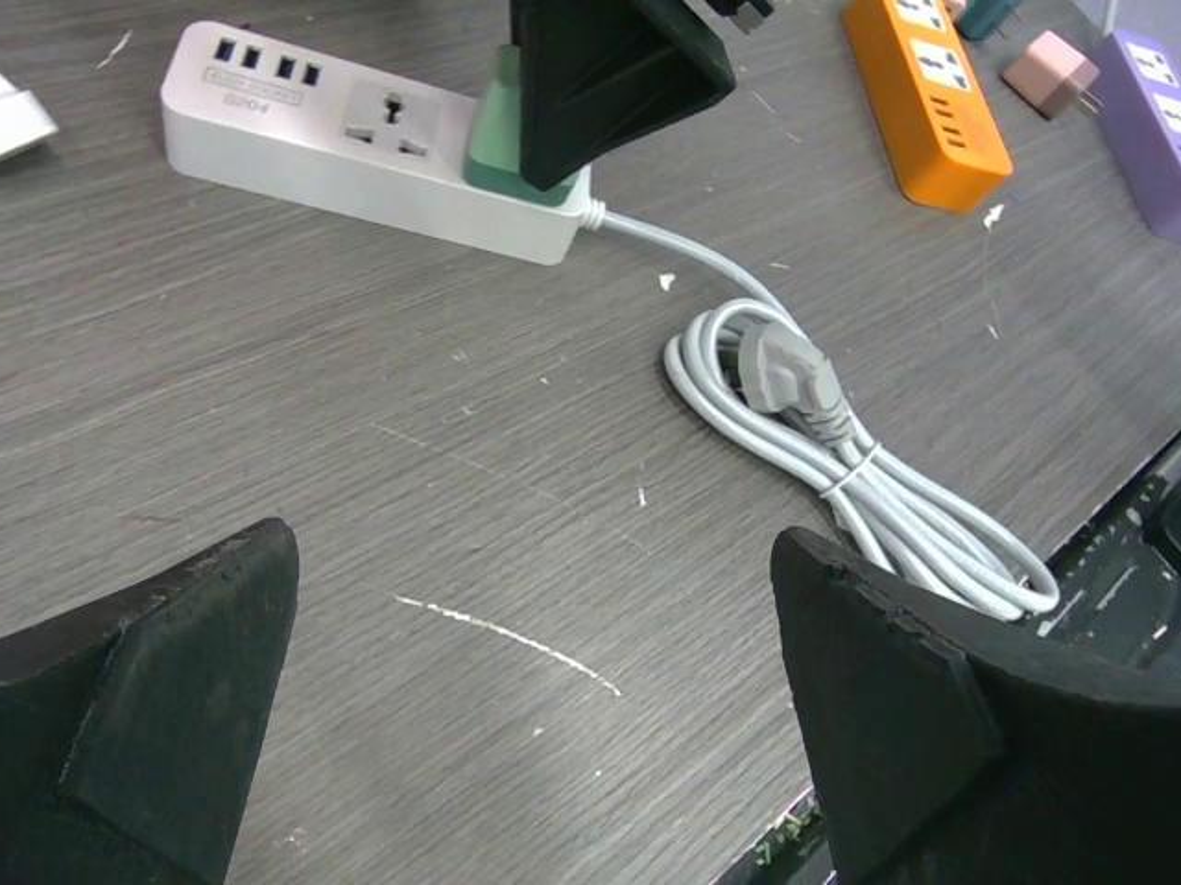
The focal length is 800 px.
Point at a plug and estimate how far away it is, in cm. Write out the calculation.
Position in the image: (1049, 74)
Edge pixels: (1026, 49), (1082, 105)
Apparent size = √((1082 − 1026)² + (105 − 49)²) = 79 px
Actual size ≈ 5.1 cm
Depth = focal length × actual size / apparent size = 800 × 5.1 / 79 = 51.6 cm
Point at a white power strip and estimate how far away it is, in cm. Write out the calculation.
Position in the image: (299, 128)
Edge pixels: (356, 217), (396, 77)
Apparent size = √((396 − 356)² + (217 − 77)²) = 146 px
Actual size ≈ 5.6 cm
Depth = focal length × actual size / apparent size = 800 × 5.6 / 146 = 30.7 cm
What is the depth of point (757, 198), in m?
0.39
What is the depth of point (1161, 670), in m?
0.34
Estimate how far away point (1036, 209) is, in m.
0.46
